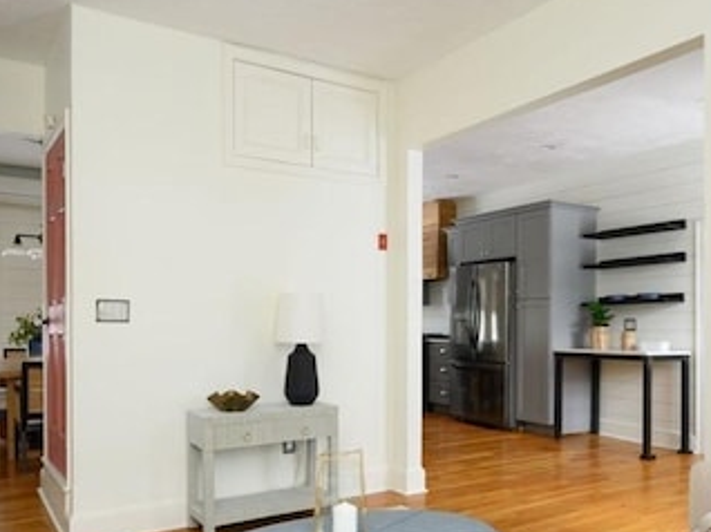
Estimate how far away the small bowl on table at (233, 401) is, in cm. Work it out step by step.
Opposite edges: (206, 398), (259, 398)
Actual span: about 29.4 cm
Span in pixels = 259 - 206 = 53 px
Focal length: about 640 px
Distance from the camera = focal length * actual span / span in pixels = 640 * 29.4 / 53 = 355.0 cm
